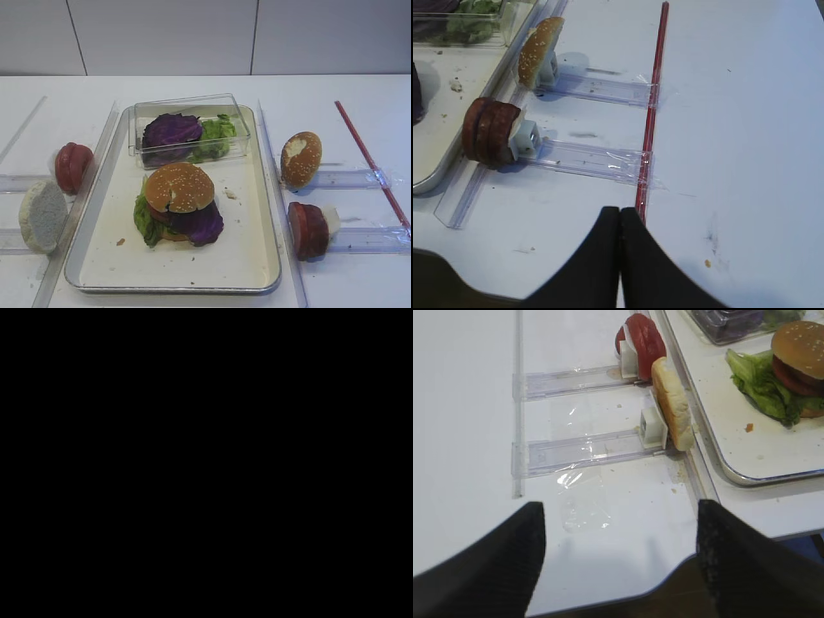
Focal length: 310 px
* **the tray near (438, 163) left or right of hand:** Left.
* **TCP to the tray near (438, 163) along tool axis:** 0.171 meters.
